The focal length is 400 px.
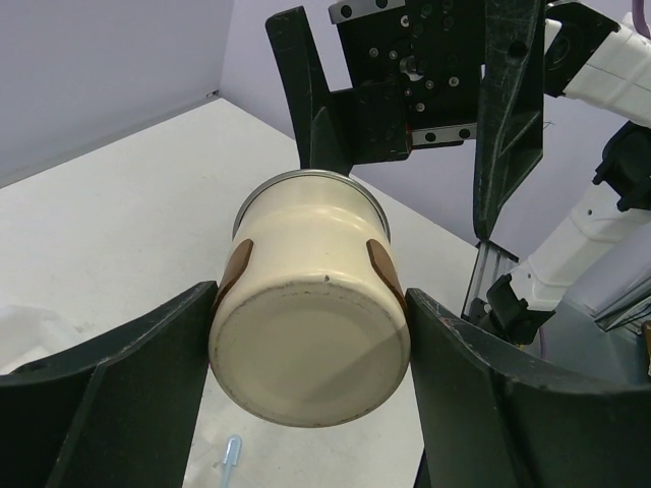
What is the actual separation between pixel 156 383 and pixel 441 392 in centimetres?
7.1

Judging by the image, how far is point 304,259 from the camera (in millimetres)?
121

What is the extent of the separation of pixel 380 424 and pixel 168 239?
41.0 centimetres

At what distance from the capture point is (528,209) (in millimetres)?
829

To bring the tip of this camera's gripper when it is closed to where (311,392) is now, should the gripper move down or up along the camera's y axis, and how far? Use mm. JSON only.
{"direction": "down", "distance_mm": 30}

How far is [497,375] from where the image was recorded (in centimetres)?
7.0

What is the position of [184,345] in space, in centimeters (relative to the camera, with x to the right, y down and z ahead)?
(-4.0, 2.8, 11.5)

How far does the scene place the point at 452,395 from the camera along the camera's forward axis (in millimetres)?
93

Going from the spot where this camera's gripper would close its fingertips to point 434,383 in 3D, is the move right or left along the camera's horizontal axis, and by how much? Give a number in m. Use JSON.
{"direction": "right", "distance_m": 0.035}

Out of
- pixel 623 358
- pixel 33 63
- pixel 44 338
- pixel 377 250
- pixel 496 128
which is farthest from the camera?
pixel 623 358

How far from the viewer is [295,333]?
4.73 inches

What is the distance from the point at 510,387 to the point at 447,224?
903 millimetres

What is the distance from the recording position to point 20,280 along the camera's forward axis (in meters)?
0.49

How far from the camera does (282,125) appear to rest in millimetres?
976

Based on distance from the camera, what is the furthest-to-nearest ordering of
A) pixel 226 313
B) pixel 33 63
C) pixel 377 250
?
pixel 33 63
pixel 377 250
pixel 226 313

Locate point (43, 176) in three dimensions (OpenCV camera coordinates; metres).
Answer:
(-0.436, -0.113, 0.616)

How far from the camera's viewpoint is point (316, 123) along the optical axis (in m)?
0.22

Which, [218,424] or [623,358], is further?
[623,358]

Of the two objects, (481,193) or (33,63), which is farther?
(33,63)

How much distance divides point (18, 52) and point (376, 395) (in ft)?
2.17

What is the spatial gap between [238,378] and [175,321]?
0.03 metres

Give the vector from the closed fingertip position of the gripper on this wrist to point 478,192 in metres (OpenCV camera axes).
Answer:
(0.072, -0.041, 0.023)

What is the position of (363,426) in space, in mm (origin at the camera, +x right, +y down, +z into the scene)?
(52, 231, 516)

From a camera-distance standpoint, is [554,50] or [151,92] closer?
[554,50]

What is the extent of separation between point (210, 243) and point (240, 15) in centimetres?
55.5

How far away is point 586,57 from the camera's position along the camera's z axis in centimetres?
28.5

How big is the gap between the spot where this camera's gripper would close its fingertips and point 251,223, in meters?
0.04
